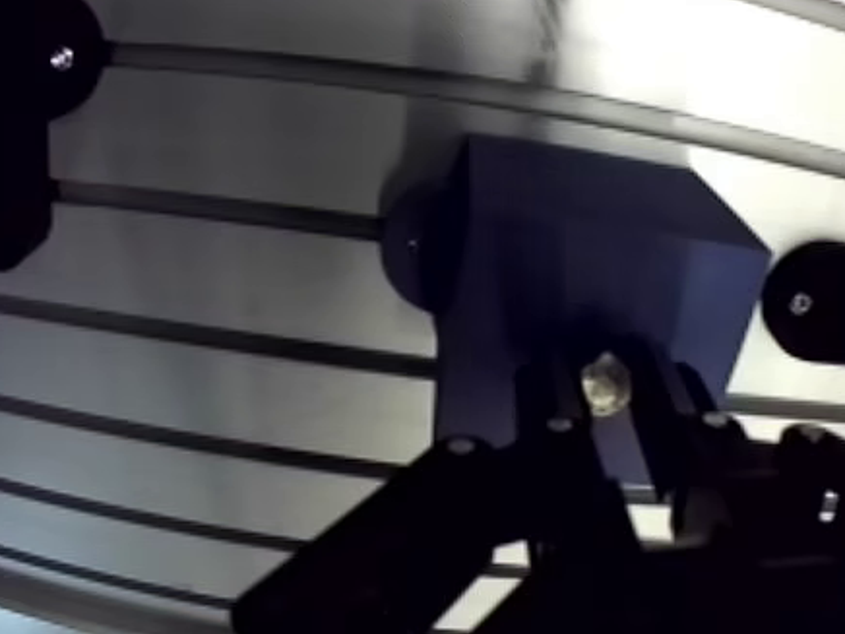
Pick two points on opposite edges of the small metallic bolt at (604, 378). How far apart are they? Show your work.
Physical size ≈ 1.3 cm
Edges: (596, 360), (618, 411)
Size in pixels = √((618 - 596)² + (411 - 360)²) = 56 px
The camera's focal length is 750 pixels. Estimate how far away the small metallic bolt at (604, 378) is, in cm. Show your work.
Distance = focal length × physical size / size in pixels = 750 × 1.3 / 56 = 17.4 cm
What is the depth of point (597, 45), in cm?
21.6
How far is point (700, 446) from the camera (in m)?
0.13
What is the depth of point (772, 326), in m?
0.25
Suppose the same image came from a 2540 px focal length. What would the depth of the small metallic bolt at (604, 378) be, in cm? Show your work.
Distance = focal length × physical size / size in pixels = 2540 × 1.3 / 56 = 59.0 cm
